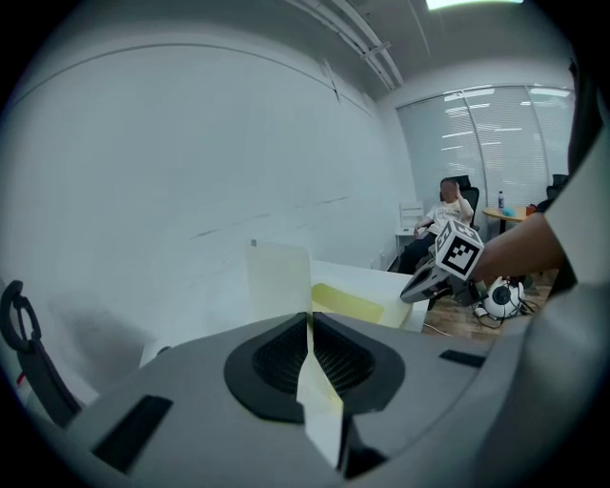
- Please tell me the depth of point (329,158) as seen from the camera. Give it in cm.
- 92.6 cm
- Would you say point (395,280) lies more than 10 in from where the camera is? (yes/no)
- yes
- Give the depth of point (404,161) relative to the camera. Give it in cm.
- 178.9 cm
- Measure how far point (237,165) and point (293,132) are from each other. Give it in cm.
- 41.5 cm
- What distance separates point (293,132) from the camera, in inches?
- 28.4 in
